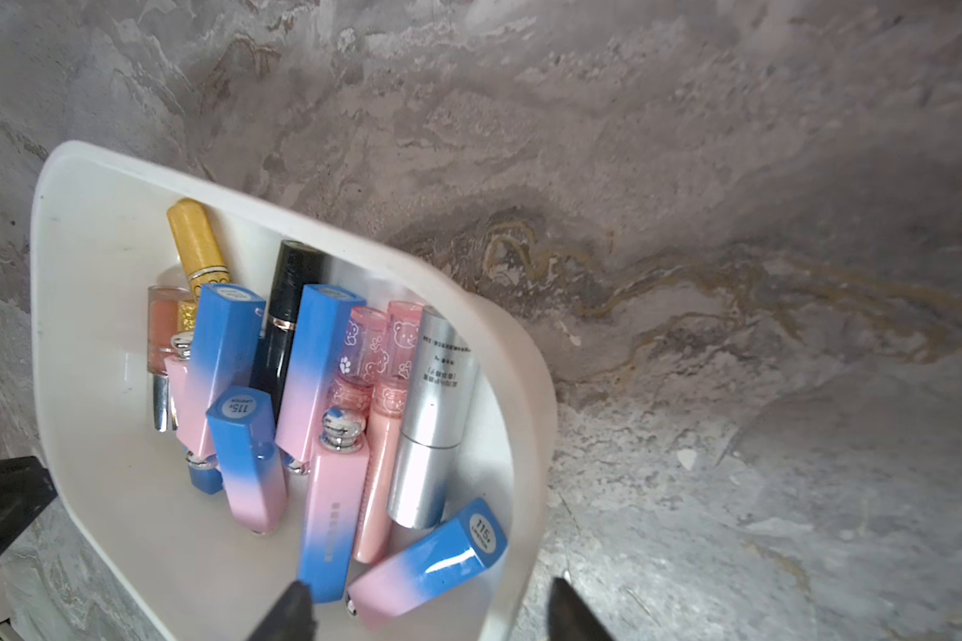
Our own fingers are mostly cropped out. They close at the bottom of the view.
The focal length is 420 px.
Input: how far to strafe and how far to raise or lower to aim at the lipstick @ x=445, y=363
I need it in inches. Use a full sentence.
Output: Getting the TCP in line with the lipstick @ x=445, y=363 takes 0.1 inches to the right and 1.0 inches up.
Input: if the hand moves 1.6 inches straight ahead, does it still fall short of the lipstick @ x=445, y=363
Output: yep
